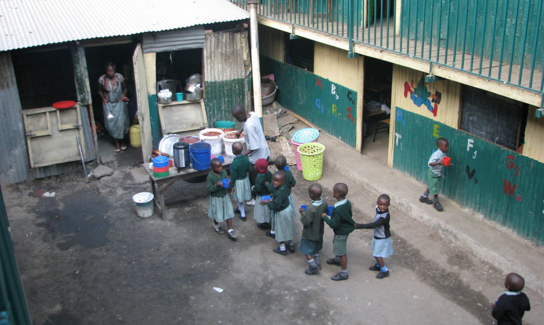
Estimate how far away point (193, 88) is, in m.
11.77
